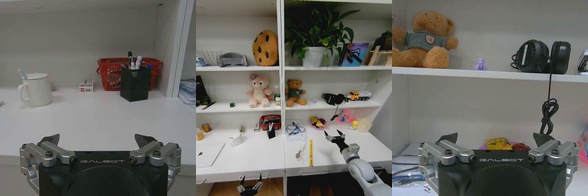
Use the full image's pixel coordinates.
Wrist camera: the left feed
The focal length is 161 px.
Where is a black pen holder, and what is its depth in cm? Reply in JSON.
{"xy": [134, 82], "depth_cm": 52.3}
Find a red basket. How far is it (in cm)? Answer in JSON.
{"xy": [109, 71], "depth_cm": 61.3}
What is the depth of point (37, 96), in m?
0.509
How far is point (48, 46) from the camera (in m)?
0.779
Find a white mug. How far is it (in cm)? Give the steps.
Pixel: (36, 88)
Endpoints: (17, 88), (51, 88)
Apparent size = 51 - 17 = 34 px
Physical size: about 10.4 cm
Distance from the camera = focal length * physical size / apparent size = 161 * 10.4 / 34 = 49.2 cm
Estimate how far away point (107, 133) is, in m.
0.361
